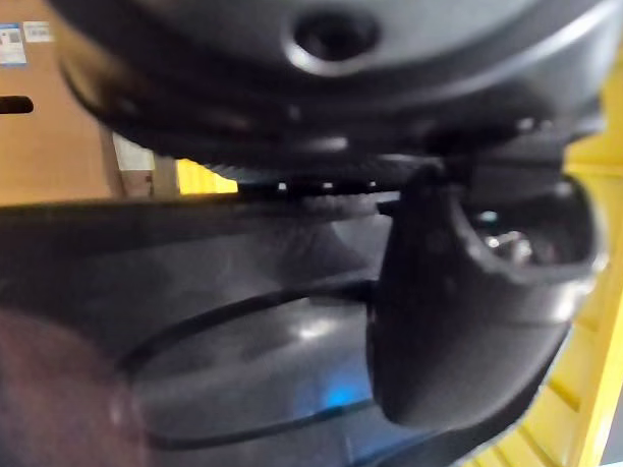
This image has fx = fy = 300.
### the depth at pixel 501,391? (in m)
0.058

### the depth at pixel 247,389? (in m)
0.092

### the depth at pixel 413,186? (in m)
0.060

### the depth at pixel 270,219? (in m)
0.088

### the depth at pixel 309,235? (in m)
0.092

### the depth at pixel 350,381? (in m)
0.099

